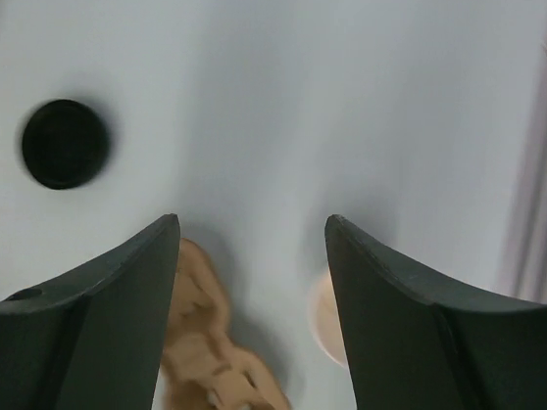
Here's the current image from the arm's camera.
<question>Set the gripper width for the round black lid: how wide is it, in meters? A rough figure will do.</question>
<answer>About 0.09 meters</answer>
